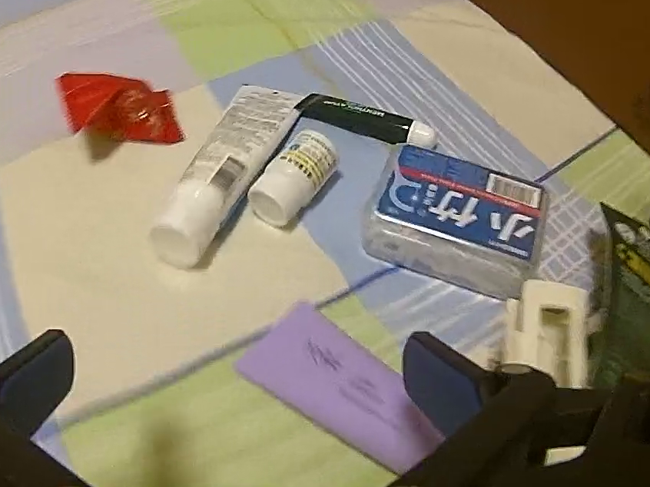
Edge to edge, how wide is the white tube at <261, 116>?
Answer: I'd say 3.0 centimeters.
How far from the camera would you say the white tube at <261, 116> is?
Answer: Roughly 32.4 centimeters.
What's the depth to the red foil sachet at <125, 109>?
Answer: Its depth is about 31.7 centimeters.
